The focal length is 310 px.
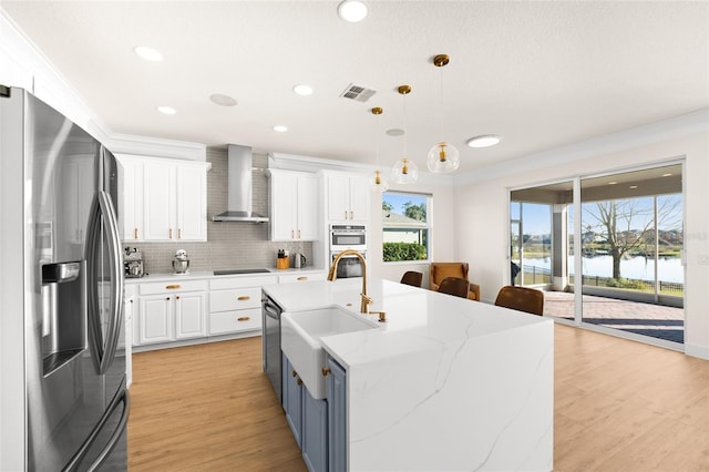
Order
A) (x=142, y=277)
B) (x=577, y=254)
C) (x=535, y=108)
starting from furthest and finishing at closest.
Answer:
(x=577, y=254), (x=142, y=277), (x=535, y=108)

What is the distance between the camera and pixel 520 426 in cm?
155

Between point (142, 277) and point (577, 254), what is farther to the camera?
point (577, 254)

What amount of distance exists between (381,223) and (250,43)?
4.09 m

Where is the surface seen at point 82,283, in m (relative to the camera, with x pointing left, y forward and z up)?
(0.91, 1.05, -0.16)

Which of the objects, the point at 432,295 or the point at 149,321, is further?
the point at 149,321

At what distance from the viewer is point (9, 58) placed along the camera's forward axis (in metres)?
1.99

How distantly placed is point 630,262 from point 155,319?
6.11 metres

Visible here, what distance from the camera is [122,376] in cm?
149

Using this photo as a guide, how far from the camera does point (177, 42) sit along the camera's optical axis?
2094mm

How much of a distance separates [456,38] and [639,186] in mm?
3725

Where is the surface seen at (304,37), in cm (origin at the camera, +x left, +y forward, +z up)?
(33, 207, 131)

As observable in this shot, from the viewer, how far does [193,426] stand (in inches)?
89.0

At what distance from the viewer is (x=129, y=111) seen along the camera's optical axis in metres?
3.22

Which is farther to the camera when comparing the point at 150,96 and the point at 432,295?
the point at 150,96

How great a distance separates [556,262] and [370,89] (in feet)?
13.8

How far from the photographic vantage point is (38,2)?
1753mm

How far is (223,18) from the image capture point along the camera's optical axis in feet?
6.17

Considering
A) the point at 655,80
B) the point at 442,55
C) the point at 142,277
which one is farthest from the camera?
the point at 142,277

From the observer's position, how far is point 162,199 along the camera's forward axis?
3996 mm

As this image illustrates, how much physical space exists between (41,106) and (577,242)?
5.64 meters

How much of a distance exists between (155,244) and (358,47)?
3.72m

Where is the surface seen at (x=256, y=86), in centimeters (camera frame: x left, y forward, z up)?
(85, 273, 130)
